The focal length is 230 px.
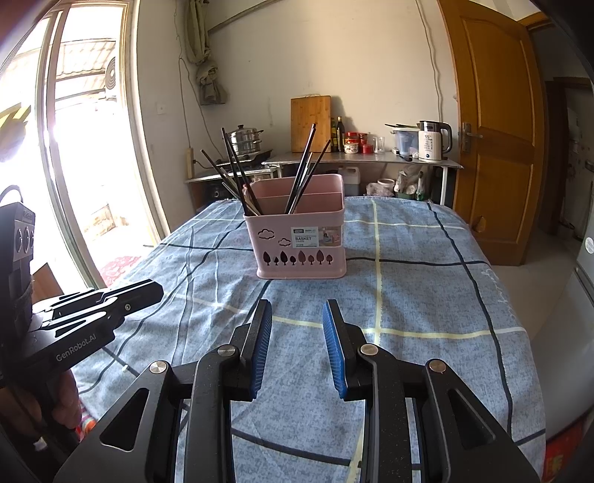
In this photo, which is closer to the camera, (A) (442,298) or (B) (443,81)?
(A) (442,298)

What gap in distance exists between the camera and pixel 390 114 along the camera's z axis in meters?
1.34

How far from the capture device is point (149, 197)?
1337 millimetres

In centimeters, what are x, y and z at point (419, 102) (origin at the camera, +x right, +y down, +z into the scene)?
(89.6, -105.7, 121.5)

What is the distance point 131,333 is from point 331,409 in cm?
30.8

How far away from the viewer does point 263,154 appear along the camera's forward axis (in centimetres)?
153.4

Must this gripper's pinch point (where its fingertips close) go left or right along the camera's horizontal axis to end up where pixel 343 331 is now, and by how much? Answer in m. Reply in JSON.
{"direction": "right", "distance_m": 0.019}

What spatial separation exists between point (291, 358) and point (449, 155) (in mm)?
1551

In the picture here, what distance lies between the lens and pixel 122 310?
13.1 centimetres

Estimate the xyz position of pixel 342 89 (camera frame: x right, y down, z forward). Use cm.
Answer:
(34.7, -117.1, 135.0)

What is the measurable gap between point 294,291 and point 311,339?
0.307ft

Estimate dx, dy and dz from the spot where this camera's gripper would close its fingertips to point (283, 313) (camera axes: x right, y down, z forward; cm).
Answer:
(-1.7, 4.9, 17.2)

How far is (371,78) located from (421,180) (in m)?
0.83

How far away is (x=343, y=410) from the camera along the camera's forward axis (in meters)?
0.17

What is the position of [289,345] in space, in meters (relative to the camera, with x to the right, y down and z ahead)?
(-0.007, 0.113, 0.252)

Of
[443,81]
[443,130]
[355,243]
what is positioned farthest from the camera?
[443,81]

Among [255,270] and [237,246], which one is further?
[237,246]

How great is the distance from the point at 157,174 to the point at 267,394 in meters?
1.57

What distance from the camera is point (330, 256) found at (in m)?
0.34

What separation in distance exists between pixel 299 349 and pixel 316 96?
1702mm

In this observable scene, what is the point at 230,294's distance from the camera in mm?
342

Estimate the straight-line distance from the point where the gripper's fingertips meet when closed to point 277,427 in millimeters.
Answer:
137

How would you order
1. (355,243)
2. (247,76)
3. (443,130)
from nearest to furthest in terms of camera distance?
(355,243)
(443,130)
(247,76)

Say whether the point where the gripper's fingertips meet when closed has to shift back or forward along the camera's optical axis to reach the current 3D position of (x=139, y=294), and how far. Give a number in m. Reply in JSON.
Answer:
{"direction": "forward", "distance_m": 0.021}

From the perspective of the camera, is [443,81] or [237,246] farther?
[443,81]

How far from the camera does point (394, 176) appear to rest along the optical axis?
62.07 inches

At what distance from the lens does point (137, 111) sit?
1024mm
